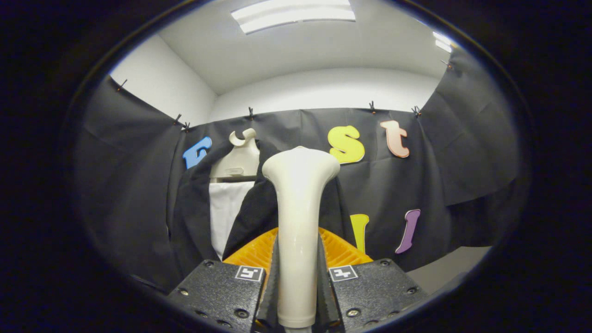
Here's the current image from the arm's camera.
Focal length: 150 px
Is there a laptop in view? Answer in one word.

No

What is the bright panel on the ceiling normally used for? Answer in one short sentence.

It is used to light the room.

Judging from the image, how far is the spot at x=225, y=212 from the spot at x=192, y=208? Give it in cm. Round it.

Estimated: 8 centimeters.

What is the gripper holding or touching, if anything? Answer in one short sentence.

It appears to be holding a long, smooth white object with a flared top.

